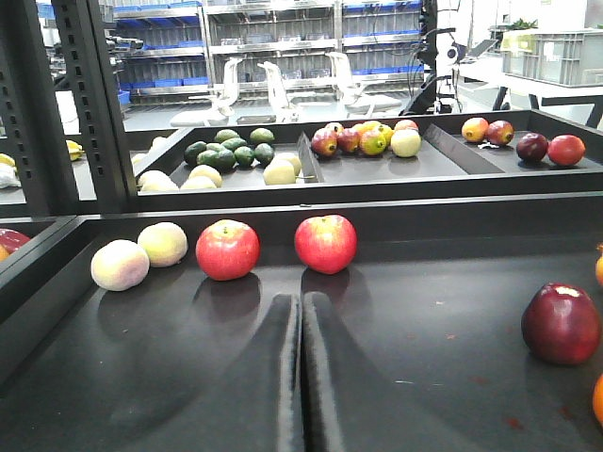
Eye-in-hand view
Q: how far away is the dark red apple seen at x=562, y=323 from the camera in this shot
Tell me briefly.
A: Depth: 0.48 meters.
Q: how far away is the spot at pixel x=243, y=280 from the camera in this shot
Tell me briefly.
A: Depth: 0.74 meters.
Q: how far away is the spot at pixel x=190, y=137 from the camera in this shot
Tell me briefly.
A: Depth: 1.52 meters.
